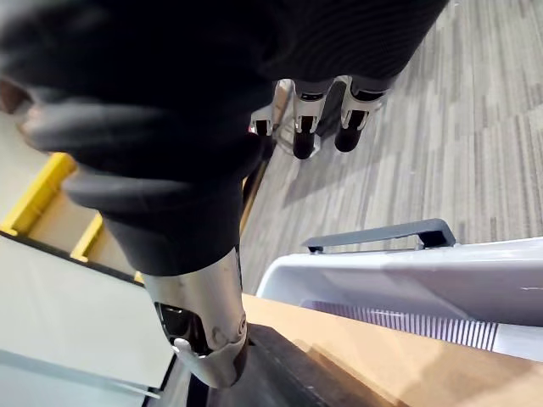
Of the spot at pixel x=145, y=243 and the spot at pixel x=400, y=149, which sits deeper in the scene? Answer: the spot at pixel x=400, y=149
how far apart the spot at pixel x=400, y=149 and the spot at pixel x=404, y=194 Answer: approximately 0.228 m
Where along the depth axis is the spot at pixel x=30, y=115, counting from the camera? Answer: approximately 0.050 m
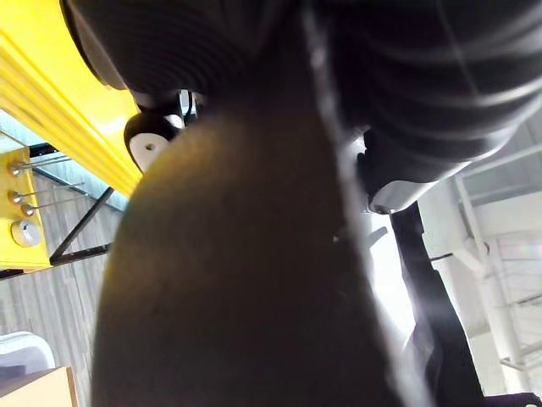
Of the spot at pixel x=470, y=125 and the spot at pixel x=152, y=170, which sits deeper in the scene? Answer: the spot at pixel x=152, y=170
how far apart the spot at pixel x=389, y=199 and the spot at pixel x=140, y=347 Answer: approximately 0.075 m
Where along the depth axis is the spot at pixel x=170, y=98, counting from the camera? Answer: approximately 0.080 m
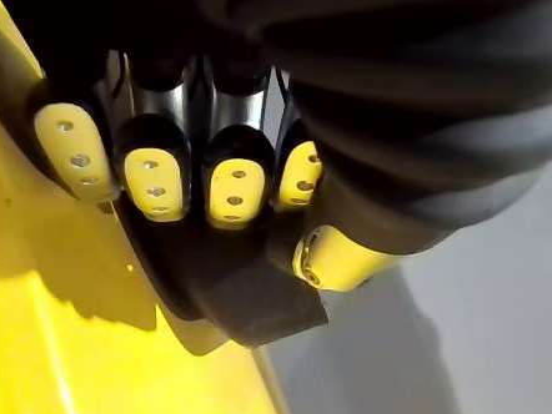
how far apart the spot at pixel x=314, y=258 and the spot at pixel x=41, y=213 Answer: approximately 0.059 m
Where along the depth axis is the spot at pixel x=359, y=259, counting from the camera? Answer: approximately 0.083 m
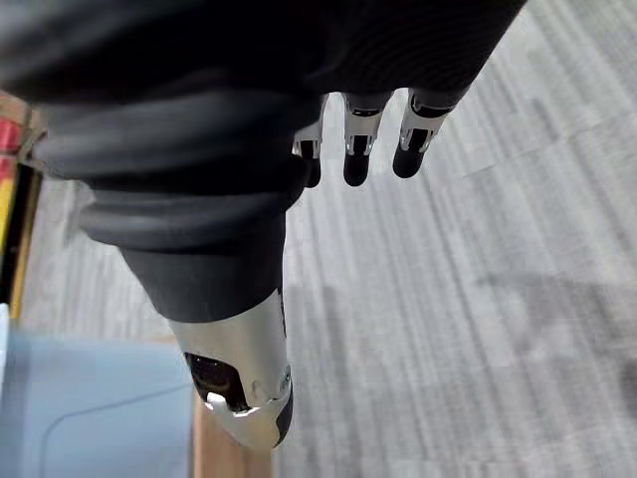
how far apart the spot at pixel x=261, y=302 and the spot at pixel x=607, y=251 Answer: approximately 0.570 m
Where along the depth axis is the spot at pixel x=261, y=302, counting from the camera? Answer: approximately 0.079 m
